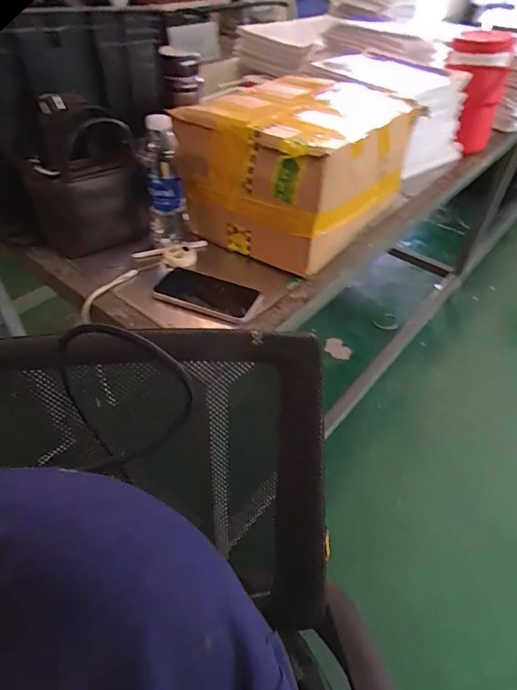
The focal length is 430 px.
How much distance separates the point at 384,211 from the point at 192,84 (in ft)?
1.521

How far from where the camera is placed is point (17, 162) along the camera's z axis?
644 mm

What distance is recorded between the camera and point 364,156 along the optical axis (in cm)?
66.5

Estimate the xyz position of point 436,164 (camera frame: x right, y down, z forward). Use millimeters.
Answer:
(451, -457, 1089)

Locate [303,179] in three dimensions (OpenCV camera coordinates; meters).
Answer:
(0.063, -0.235, 0.608)

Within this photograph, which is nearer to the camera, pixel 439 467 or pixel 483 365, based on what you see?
pixel 439 467

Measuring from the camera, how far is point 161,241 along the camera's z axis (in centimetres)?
77.5

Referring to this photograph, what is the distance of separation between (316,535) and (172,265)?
0.504 meters

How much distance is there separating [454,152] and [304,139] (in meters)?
0.679

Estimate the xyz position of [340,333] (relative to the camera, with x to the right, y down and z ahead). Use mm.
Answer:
(349, -50, 1829)

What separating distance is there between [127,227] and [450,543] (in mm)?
1149

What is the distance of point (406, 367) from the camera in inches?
60.59

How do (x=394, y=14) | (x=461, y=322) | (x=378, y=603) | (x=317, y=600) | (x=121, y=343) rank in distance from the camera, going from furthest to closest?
(x=394, y=14), (x=461, y=322), (x=378, y=603), (x=317, y=600), (x=121, y=343)

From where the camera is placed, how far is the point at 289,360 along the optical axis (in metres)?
0.349

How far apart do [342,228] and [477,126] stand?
666 millimetres

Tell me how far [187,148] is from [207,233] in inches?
5.57

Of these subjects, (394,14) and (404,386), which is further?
(394,14)

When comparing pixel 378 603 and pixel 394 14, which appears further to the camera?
pixel 394 14

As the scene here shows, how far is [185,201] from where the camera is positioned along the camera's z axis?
717 mm

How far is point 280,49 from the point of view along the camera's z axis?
153.7 centimetres

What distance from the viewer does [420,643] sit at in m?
0.997

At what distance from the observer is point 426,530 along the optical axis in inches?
47.29

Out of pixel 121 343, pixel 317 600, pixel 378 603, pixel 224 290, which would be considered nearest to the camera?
pixel 121 343
